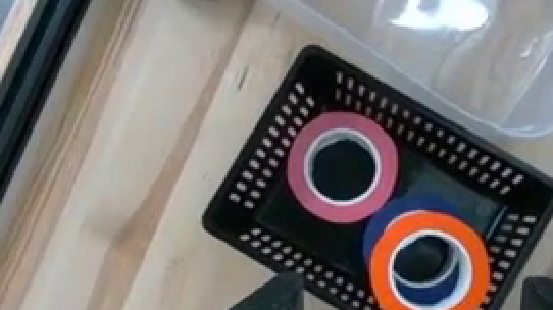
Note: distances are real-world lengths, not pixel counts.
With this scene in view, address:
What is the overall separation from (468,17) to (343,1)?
0.08 meters

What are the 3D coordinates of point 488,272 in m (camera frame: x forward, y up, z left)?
(0.325, -0.060, -0.109)

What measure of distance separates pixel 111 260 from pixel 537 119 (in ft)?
0.87

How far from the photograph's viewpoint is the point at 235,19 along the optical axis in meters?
0.42

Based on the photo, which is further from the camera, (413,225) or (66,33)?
(66,33)

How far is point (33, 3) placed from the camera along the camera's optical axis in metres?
0.42

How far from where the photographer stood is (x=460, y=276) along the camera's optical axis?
33.1 centimetres

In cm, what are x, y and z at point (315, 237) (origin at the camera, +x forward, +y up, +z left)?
(38.5, -4.9, -2.4)

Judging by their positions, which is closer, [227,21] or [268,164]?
[268,164]

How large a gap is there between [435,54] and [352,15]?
5.6 centimetres

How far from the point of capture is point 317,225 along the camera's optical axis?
38.5 cm

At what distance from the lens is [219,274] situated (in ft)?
1.29

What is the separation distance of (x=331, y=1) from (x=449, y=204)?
144 mm

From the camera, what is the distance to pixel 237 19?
0.42 m

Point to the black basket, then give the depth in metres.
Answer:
[260,178], 0.369 metres

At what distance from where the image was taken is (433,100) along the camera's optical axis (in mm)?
393

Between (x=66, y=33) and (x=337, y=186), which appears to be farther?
(x=66, y=33)

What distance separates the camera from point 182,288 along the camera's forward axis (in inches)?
15.59
